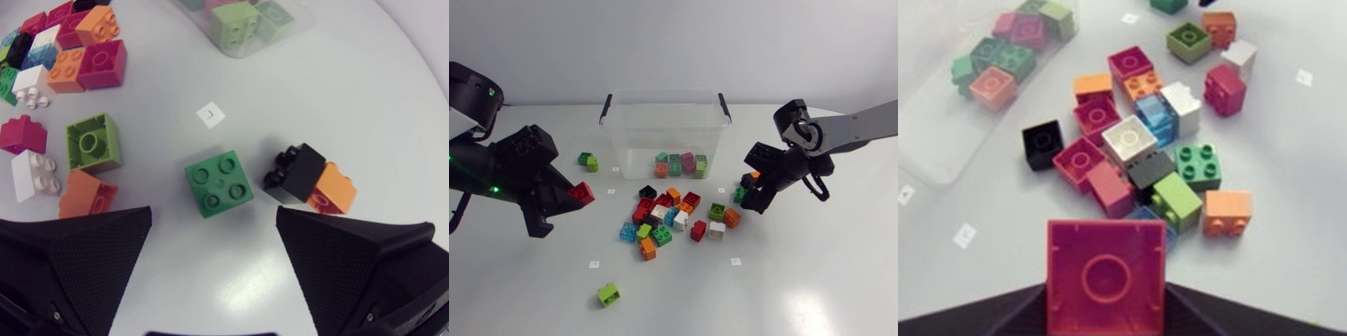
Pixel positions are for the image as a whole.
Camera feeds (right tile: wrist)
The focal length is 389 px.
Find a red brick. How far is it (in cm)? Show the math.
Location: (1105, 273)
Edges: (1046, 278), (1164, 278)
Span in pixels = 1164 - 1046 = 118 px
Actual span ≈ 3.2 cm
Depth = focal length · actual span / span in pixels = 389 · 3.2 / 118 = 10.5 cm
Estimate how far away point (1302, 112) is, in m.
0.314
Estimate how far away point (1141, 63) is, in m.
0.346
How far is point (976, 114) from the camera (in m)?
0.313
